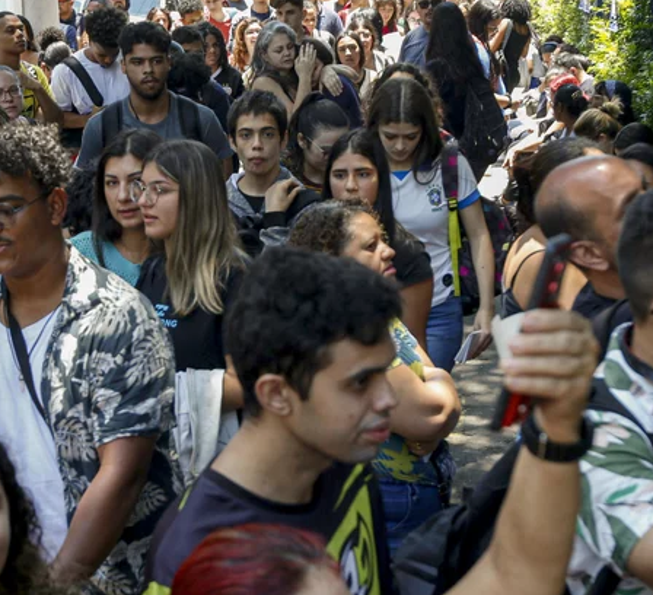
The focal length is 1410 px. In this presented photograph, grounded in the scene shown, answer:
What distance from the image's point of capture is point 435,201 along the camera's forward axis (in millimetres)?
6518

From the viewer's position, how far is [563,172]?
12.6ft

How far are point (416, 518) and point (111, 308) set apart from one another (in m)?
1.24

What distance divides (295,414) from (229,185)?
437 centimetres

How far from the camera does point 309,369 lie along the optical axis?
2.62 m

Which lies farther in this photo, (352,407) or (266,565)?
(352,407)

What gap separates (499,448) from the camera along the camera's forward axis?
7.58m

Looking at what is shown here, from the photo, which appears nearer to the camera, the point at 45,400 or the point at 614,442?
the point at 614,442

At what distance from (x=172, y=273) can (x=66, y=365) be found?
3.53 feet

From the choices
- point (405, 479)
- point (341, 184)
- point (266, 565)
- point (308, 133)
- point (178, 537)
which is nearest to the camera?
point (266, 565)

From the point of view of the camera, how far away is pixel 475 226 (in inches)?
258

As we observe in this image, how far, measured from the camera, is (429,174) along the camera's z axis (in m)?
6.55

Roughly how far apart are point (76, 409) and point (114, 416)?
10 cm

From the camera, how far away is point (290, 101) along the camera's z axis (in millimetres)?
9448

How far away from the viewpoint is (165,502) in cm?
378

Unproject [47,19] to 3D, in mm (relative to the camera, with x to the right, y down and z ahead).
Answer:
(-2349, -2333, 11983)

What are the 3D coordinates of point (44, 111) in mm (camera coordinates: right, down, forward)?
(-1719, -1131, 8653)

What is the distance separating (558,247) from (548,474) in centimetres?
35

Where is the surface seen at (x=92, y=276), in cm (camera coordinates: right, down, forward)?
(-62, -6, 374)

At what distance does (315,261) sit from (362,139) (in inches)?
125

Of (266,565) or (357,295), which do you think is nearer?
(266,565)

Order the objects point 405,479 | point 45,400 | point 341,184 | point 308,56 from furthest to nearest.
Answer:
point 308,56 > point 341,184 > point 405,479 > point 45,400

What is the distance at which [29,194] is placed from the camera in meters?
3.79
